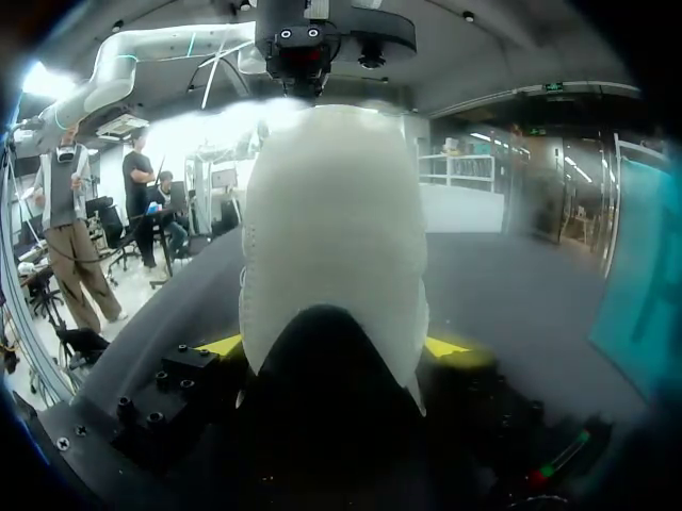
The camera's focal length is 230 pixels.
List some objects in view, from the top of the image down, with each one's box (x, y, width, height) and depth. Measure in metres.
white metal rack: [418, 153, 78, 39]; 3.043 m
computer monitor: [211, 169, 26, 19]; 3.899 m

